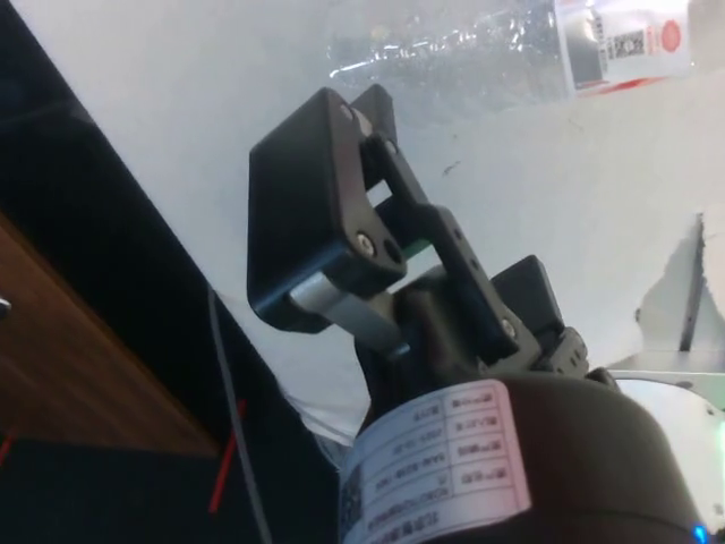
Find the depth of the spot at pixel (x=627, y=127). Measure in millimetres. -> 385 millimetres
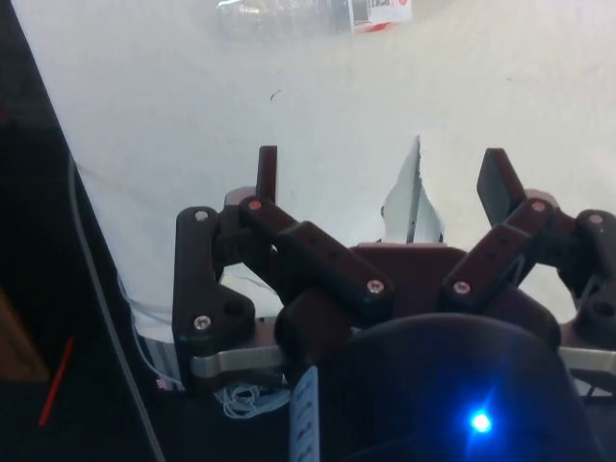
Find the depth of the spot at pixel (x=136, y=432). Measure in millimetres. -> 957 millimetres
